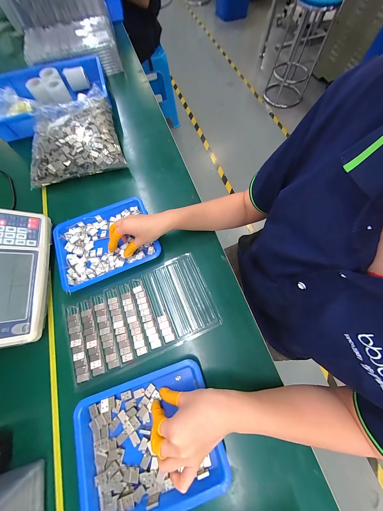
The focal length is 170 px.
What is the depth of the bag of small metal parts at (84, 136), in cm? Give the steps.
Opposite edges: (30, 175), (123, 154)
Physical span ≈ 26.1 cm
Span in pixels = √((123 - 30)² + (175 - 154)²) = 95 px
Depth = focal length × physical span / span in pixels = 170 × 26.1 / 95 = 46.7 cm
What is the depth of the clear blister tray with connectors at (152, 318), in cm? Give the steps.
Opposite edges: (70, 352), (208, 288)
Physical span ≈ 30.9 cm
Span in pixels = √((208 - 70)² + (352 - 288)²) = 152 px
Depth = focal length × physical span / span in pixels = 170 × 30.9 / 152 = 34.6 cm
